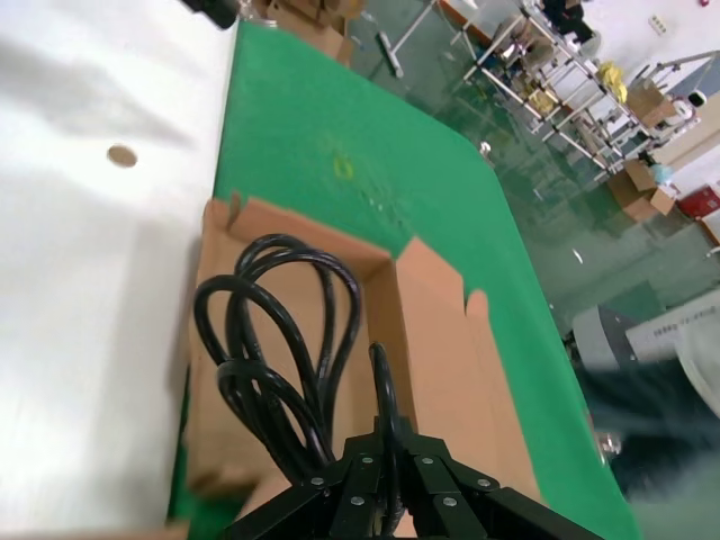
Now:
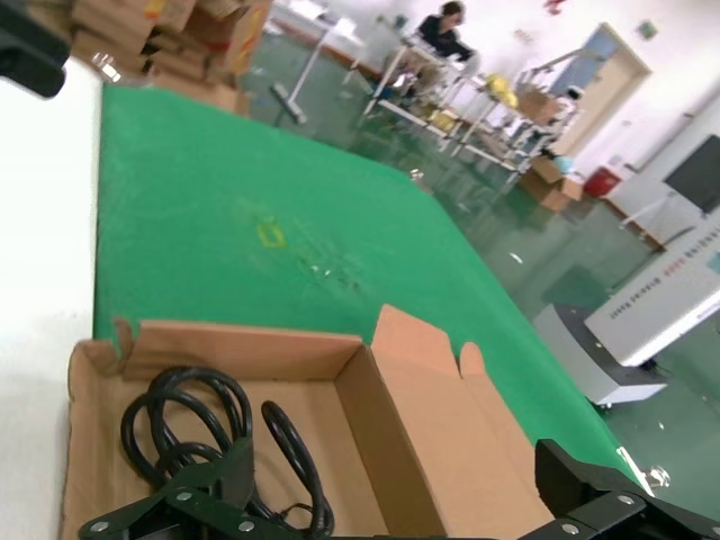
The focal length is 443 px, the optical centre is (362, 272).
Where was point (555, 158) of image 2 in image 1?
[652, 165]
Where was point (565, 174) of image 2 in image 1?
[659, 185]
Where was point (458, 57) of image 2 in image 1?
[574, 38]
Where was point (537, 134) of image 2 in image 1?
[640, 135]
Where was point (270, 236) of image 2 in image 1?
[343, 169]
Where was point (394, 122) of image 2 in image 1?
[490, 93]
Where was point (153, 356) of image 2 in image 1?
[249, 223]
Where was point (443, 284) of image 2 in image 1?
[476, 243]
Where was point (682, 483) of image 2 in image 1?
[680, 510]
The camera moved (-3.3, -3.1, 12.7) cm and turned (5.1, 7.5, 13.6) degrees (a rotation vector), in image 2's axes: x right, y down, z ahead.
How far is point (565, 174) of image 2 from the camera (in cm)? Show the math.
Same point in image 1: (659, 185)
Lens distortion: small
Without the rotation = (659, 185) rotated by (-5.1, -7.5, -13.6) degrees = (556, 175)
Disparity in x = 556 - 565 = -9 px, too small to triangulate
Estimated depth ≈ 496.3 cm
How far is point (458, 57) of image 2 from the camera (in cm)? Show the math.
Same point in image 1: (574, 38)
Lens distortion: small
Without the rotation = (574, 38) rotated by (-5.1, -7.5, -13.6) degrees = (449, 62)
Disparity in x = 449 - 458 = -9 px, too small to triangulate
Estimated depth ≈ 432.7 cm
